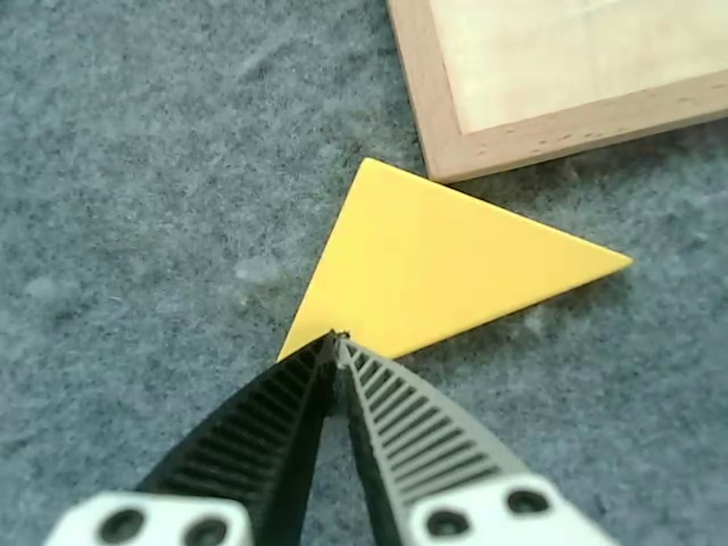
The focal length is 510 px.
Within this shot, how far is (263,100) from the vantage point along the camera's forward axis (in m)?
0.14

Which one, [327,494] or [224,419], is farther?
[327,494]

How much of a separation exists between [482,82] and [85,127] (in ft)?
0.35

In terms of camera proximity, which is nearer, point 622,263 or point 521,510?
point 521,510

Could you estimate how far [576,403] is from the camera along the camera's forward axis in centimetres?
12.4

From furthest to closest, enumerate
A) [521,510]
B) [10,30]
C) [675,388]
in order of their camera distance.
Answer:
[10,30]
[675,388]
[521,510]

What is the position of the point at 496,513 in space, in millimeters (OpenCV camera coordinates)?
(18, 33, 71)

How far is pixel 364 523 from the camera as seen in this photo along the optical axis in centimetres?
12.8

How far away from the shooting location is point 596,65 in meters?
0.12

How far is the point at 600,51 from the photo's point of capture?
0.411ft

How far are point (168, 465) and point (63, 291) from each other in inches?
3.12

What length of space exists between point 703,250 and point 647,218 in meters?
0.01

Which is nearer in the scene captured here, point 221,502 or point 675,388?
point 221,502

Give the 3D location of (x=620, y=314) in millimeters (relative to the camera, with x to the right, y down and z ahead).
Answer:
(62, 10, 123)

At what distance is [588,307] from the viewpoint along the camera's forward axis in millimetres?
124

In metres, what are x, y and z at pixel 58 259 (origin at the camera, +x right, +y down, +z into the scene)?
(-0.084, -0.004, 0.142)

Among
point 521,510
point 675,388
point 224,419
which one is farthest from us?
point 675,388

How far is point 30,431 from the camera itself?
0.14m

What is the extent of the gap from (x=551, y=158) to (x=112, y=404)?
129 millimetres

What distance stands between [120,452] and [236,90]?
101 millimetres

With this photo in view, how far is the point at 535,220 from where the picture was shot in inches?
5.03

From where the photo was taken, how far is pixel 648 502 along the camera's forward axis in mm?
120

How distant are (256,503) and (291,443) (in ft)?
0.05
